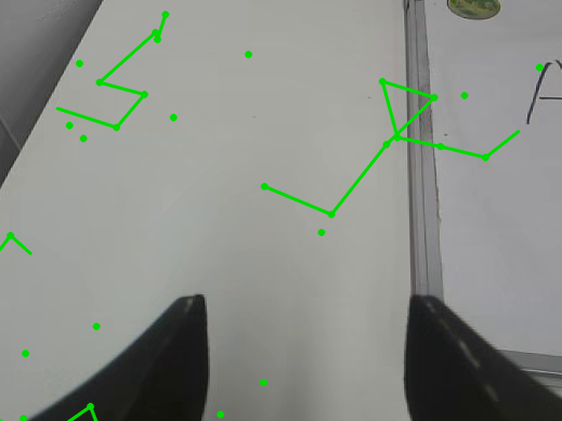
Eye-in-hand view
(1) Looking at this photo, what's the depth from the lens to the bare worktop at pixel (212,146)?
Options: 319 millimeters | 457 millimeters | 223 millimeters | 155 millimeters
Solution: 457 millimeters
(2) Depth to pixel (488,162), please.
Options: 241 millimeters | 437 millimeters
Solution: 437 millimeters
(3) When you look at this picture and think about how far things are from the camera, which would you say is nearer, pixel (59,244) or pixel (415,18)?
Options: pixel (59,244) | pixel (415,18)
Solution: pixel (59,244)
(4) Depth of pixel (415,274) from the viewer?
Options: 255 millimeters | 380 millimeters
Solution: 380 millimeters
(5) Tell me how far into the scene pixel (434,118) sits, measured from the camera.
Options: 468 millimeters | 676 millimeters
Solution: 468 millimeters
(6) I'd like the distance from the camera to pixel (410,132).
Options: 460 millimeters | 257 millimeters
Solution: 460 millimeters
